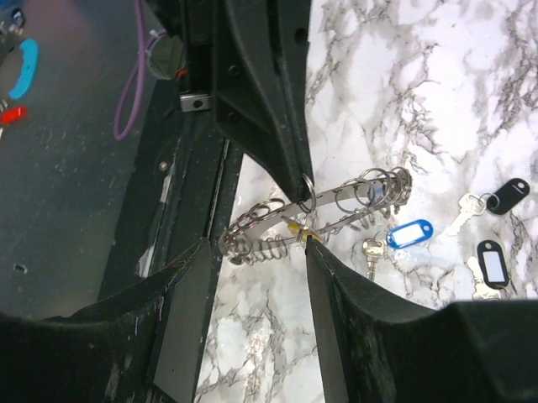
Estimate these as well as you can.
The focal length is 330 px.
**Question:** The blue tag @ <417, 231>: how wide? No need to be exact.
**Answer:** My estimate is 21 mm.

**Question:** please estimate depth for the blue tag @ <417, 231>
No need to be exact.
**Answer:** I'd say 347 mm.

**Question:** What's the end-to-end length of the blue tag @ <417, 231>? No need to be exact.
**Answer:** Roughly 50 mm at its longest.

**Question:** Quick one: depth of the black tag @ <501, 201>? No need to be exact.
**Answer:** Depth: 335 mm.

